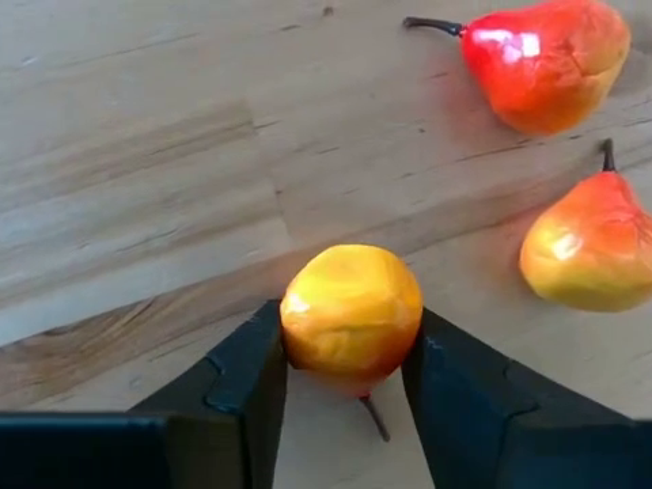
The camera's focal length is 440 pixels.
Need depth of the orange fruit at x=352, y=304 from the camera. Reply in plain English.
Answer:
The orange fruit at x=352, y=304 has a depth from the camera of 0.08 meters.
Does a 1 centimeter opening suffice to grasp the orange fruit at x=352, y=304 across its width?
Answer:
Nope
